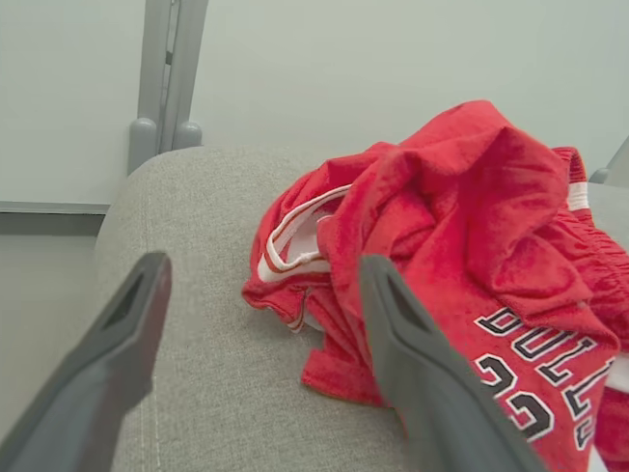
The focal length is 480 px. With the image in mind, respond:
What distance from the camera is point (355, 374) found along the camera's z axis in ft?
0.757

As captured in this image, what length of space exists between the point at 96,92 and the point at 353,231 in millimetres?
546

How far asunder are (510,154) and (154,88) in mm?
569

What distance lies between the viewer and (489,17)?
77.8cm

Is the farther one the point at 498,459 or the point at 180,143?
the point at 180,143

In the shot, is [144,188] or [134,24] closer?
[144,188]

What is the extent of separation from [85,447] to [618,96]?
1.157 meters

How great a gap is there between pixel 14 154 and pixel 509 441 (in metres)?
0.740

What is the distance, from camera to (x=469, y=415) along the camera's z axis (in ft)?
0.238

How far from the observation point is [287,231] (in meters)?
0.258

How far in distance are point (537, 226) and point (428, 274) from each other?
4.6 centimetres

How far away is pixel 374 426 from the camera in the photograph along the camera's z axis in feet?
0.751

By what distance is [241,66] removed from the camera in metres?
0.680

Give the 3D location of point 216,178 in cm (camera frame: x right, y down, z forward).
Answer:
(-8.0, -4.7, 38.3)

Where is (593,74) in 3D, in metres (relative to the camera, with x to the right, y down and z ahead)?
(0.512, -0.298, 0.934)

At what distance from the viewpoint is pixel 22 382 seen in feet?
1.748

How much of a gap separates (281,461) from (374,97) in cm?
67.8

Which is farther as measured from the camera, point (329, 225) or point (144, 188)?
point (144, 188)

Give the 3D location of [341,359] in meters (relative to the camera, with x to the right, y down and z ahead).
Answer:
(0.013, 0.060, 0.233)

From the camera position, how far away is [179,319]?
10.61 inches

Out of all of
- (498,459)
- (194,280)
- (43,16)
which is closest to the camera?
(498,459)

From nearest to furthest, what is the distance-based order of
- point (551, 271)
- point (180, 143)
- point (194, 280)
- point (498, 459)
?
point (498, 459)
point (551, 271)
point (194, 280)
point (180, 143)

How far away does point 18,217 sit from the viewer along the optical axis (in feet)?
2.451
